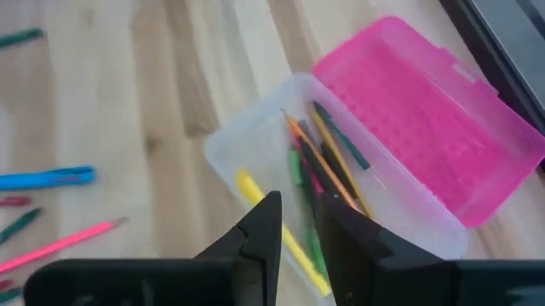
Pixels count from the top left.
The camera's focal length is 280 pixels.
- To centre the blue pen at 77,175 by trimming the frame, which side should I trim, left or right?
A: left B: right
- B
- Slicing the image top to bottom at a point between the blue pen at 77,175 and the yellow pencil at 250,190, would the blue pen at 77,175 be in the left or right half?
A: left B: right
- A
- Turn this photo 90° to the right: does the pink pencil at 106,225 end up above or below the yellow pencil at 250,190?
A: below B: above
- B
